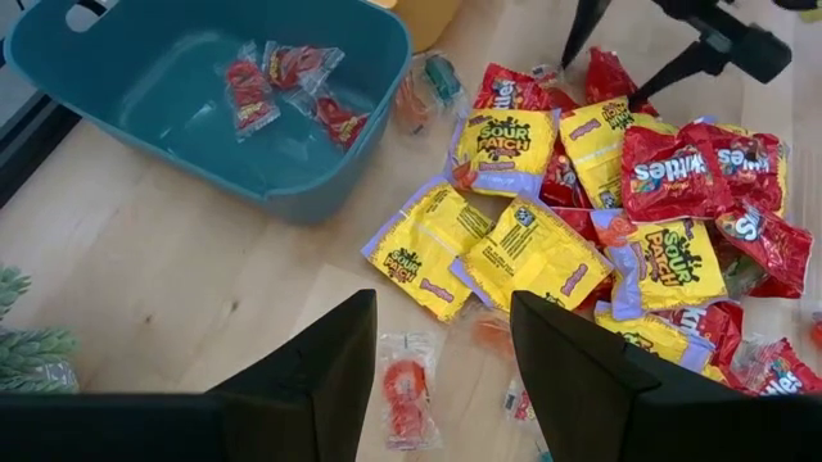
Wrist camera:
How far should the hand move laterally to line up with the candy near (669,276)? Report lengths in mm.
right: 153 millimetres
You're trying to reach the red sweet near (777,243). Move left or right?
right
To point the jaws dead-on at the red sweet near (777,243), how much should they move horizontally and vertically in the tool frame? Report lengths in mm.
right: 232 millimetres and down: 44 millimetres
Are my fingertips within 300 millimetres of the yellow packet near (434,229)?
yes
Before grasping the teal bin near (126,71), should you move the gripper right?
no
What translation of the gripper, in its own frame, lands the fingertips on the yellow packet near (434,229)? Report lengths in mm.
right: 3 millimetres, down: 36 millimetres and forward: 169 millimetres
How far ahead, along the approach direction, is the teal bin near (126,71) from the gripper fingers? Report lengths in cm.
approximately 21.9 centimetres
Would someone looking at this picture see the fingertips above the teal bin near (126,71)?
no
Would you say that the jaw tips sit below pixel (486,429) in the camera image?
no
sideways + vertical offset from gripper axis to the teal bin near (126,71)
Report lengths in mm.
left: 217 millimetres and up: 65 millimetres
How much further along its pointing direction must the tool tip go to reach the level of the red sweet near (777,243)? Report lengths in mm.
approximately 162 millimetres
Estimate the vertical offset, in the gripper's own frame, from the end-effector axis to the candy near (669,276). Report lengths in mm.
down: 60 millimetres
